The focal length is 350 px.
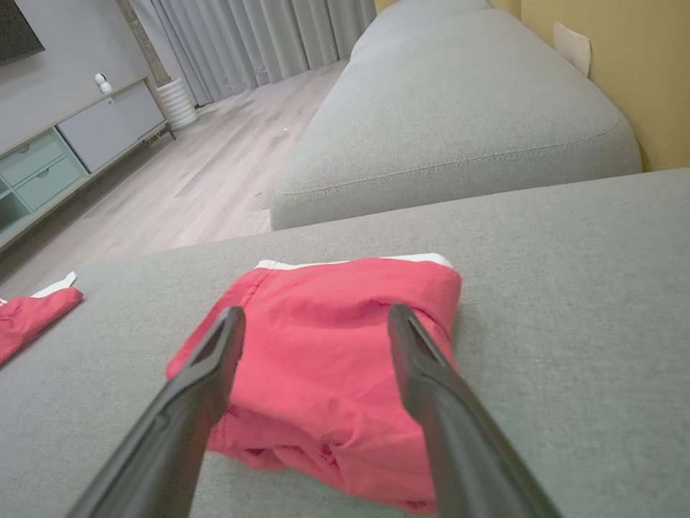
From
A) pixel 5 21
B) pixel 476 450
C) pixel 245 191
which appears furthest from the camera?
pixel 5 21

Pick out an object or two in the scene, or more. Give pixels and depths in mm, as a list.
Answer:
- folded red garment (332, 360): 188 mm
- TV cabinet (2, 187): 1689 mm

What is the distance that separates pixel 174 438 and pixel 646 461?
20.3 cm

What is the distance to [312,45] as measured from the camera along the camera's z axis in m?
3.448

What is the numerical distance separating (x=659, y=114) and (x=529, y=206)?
1.014 feet

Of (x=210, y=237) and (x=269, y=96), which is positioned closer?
(x=210, y=237)

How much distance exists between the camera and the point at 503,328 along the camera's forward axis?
0.230 metres

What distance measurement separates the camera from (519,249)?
0.944 feet

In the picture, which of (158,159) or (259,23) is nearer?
(158,159)

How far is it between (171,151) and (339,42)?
188.8 cm

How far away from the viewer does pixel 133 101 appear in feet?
8.447

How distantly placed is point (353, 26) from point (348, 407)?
383.9cm

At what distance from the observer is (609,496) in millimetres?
152

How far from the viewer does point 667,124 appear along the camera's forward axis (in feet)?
1.564

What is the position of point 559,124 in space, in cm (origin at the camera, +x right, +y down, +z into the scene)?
(29.1, -18.3, 51.9)

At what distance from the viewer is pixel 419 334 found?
9.7 cm

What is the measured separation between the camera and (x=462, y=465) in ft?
0.200

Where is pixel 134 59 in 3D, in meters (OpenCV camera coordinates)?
(-1.889, -1.795, 3.100)
